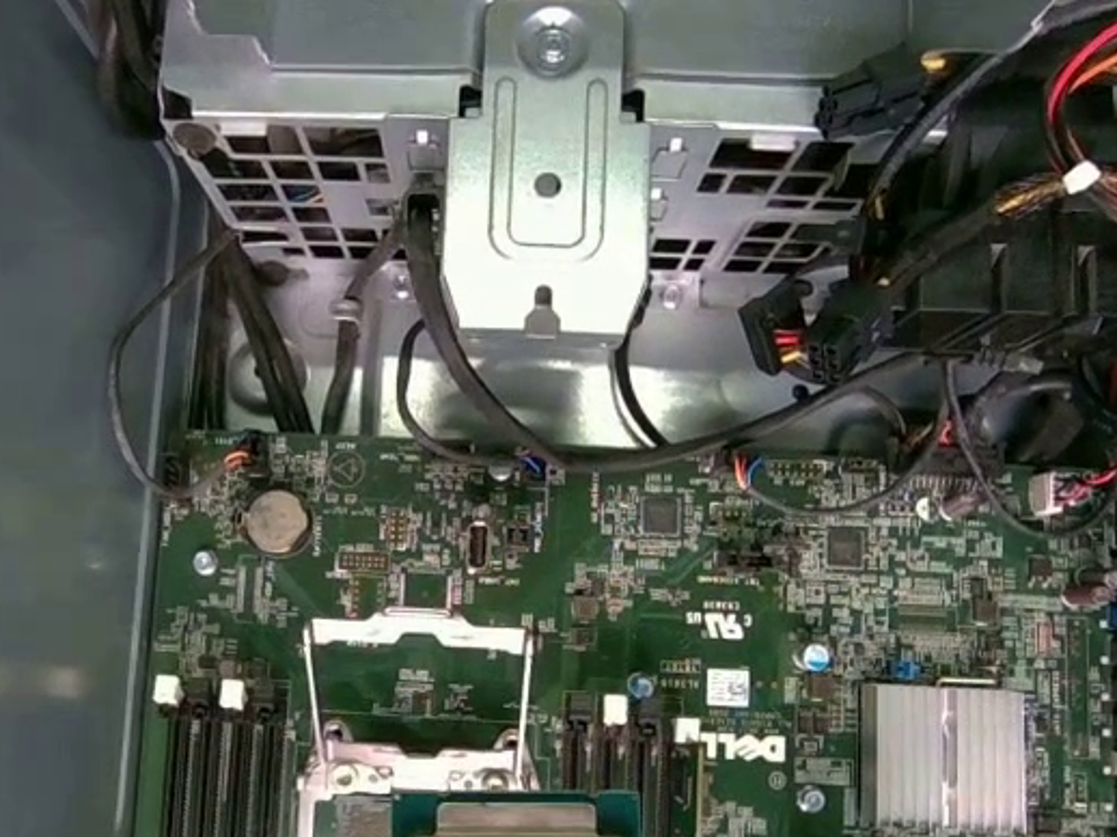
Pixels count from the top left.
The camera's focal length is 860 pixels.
(1) If the picture were rotated 270 degrees clockwise, would the finned aluminium heatsink appear below or above the perforated sheet-metal cage?
Solution: above
(2) Because of the finned aluminium heatsink, which side of the frame is the safe lane, right or left?
Solution: left
